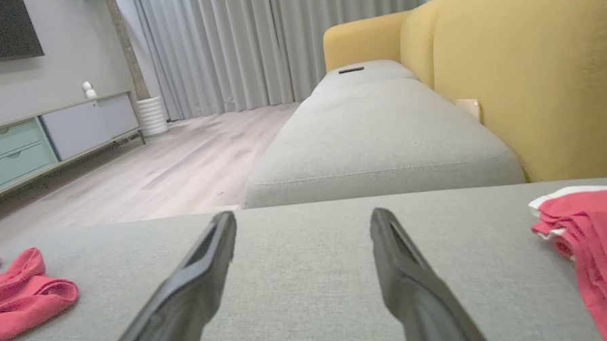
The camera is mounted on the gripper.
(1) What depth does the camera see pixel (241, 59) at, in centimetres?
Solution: 382.6 cm
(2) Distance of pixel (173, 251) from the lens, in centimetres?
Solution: 39.0 cm
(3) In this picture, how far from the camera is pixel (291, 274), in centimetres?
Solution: 30.4 cm
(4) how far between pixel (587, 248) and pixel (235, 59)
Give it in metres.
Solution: 3.954 m
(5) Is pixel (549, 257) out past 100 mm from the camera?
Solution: yes
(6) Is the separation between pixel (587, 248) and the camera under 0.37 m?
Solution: yes
